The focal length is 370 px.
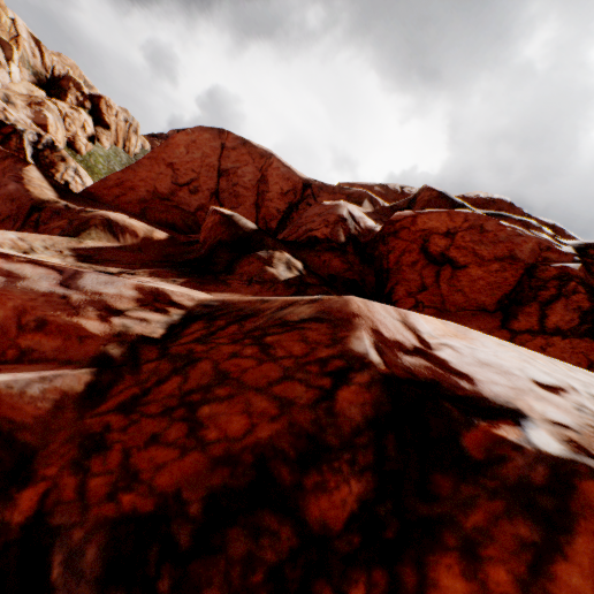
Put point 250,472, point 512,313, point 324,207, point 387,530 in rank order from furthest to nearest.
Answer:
point 324,207
point 512,313
point 387,530
point 250,472

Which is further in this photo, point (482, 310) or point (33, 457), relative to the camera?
point (482, 310)

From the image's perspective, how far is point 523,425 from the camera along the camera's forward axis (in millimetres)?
3894

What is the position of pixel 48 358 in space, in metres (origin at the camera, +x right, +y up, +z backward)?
(-3.36, -0.83, -4.81)

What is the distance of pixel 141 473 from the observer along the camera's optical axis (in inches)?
134

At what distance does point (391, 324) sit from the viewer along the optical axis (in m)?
5.32

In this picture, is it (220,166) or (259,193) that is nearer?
(259,193)

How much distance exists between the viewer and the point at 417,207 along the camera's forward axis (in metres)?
25.9

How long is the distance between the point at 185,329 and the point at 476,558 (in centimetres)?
435

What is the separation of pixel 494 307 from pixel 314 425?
11.6 metres

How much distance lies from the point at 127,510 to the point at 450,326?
5.46 meters

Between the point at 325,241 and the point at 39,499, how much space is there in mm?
15226

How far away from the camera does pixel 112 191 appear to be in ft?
85.4

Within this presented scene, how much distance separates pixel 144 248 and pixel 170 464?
48.3 feet

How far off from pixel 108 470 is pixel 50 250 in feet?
39.1

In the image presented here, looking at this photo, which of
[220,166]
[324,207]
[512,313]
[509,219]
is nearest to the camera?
[512,313]

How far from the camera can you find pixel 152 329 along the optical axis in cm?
550

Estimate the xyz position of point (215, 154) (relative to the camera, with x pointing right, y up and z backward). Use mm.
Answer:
(-6306, 10963, -28152)

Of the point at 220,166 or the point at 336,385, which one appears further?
the point at 220,166

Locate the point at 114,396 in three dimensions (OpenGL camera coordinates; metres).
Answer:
(-2.22, -1.21, -4.36)

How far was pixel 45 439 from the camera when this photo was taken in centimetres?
389

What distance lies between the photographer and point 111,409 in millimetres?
4186

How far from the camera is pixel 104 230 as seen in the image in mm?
15259
